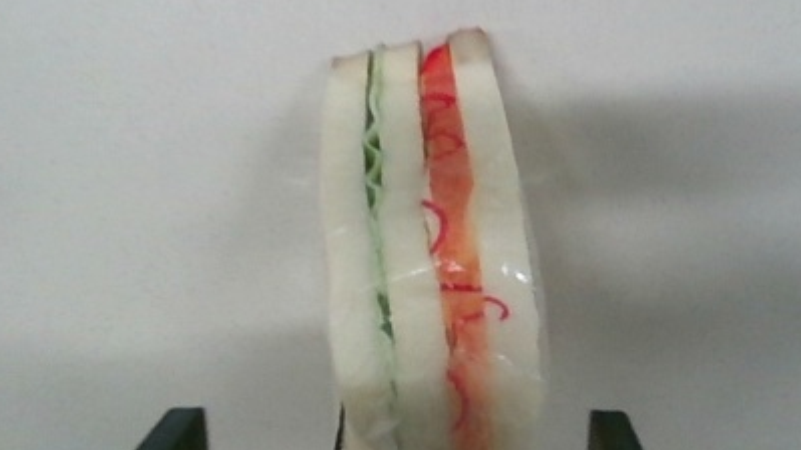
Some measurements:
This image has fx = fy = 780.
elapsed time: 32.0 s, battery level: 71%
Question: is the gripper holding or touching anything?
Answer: it doesn't seem to be holding anything, since there's a gap between the two dark fingertips and what's in view.

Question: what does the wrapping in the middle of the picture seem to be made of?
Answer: it looks like thin, clear plastic.

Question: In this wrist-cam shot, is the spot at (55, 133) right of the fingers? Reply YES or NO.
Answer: NO

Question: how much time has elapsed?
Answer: 32.0 s

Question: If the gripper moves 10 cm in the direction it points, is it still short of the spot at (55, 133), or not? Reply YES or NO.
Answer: NO

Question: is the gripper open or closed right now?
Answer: it looks open

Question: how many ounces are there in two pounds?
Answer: there are 32 ounces in two pounds.

